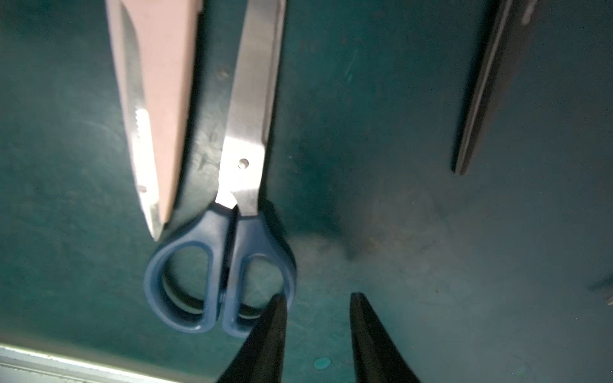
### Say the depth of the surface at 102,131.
8.1 centimetres

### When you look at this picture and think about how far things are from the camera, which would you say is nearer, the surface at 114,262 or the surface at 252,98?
the surface at 252,98

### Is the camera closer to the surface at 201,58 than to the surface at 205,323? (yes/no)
yes

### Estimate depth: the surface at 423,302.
13.1 centimetres

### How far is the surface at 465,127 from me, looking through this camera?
8.8 centimetres

